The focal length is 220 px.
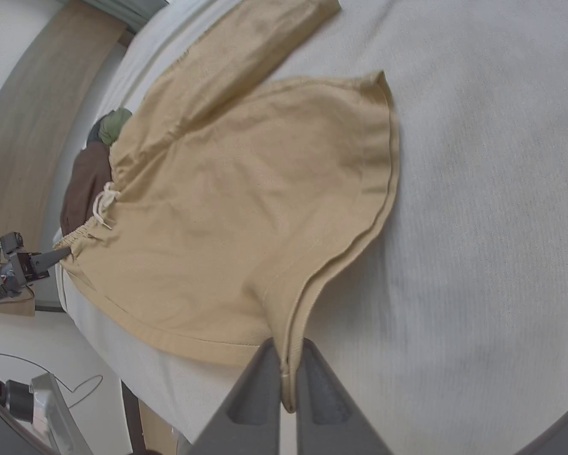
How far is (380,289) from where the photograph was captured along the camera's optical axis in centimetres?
13.2

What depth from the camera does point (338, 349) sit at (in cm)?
13.8

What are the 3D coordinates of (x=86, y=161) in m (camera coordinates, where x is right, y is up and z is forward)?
(-0.500, 0.163, 0.429)

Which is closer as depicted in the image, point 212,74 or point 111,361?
point 212,74

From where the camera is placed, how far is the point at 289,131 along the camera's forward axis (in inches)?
7.33

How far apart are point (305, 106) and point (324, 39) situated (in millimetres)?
94

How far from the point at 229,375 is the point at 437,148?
248 mm

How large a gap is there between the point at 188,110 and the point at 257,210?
179mm

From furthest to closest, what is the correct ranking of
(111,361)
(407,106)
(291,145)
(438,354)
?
(111,361), (291,145), (407,106), (438,354)

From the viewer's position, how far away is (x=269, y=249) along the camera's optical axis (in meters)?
0.17

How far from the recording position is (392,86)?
145mm

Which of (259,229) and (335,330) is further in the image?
(259,229)

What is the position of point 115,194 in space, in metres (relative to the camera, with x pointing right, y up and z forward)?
(-0.277, 0.054, 0.309)

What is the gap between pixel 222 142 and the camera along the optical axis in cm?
22.8

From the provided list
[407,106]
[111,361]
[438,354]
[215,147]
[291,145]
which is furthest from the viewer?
[111,361]

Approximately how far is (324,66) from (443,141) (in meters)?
0.13

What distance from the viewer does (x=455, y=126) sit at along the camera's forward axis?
11.8 centimetres

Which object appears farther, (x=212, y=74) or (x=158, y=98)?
(x=158, y=98)

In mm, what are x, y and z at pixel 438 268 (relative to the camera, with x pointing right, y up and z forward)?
(93, -25, 116)

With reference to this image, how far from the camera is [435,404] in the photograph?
0.10m

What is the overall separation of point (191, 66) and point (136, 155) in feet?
0.58

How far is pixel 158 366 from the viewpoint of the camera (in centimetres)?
23.1

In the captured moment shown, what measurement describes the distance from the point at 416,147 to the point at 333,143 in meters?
0.06
